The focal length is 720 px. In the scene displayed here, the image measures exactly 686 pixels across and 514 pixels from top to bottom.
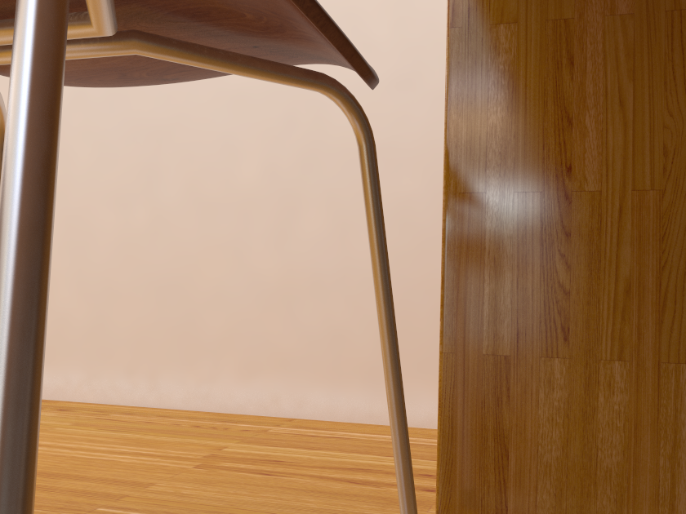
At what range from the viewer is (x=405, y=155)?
1.26 meters

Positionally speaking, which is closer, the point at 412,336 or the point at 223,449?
the point at 223,449

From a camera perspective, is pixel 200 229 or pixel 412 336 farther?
pixel 200 229

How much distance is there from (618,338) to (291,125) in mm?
859

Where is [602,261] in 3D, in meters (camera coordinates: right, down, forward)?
(0.22, 0.00, 0.60)

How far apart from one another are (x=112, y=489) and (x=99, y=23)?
1.97 feet

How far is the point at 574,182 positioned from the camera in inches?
24.2

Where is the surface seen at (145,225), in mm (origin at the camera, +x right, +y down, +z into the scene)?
(-380, -60, 1409)

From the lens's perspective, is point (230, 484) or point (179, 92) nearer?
point (230, 484)

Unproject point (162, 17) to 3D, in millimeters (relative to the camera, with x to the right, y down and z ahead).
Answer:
(-93, -123, 377)

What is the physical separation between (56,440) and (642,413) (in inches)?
32.4

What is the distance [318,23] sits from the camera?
31cm

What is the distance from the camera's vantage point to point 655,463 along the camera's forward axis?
58 centimetres

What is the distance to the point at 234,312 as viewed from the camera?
1340 millimetres

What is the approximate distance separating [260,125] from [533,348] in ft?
2.83

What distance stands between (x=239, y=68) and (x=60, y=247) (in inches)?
46.2

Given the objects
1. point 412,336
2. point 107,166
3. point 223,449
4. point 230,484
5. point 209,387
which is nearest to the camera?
point 230,484

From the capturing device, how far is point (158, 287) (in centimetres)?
139

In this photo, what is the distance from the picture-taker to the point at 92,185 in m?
1.45

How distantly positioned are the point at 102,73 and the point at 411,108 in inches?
33.5

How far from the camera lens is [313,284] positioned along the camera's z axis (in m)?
1.30

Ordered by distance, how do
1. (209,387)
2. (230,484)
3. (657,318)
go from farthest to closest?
(209,387)
(230,484)
(657,318)

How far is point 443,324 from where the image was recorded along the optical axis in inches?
25.2
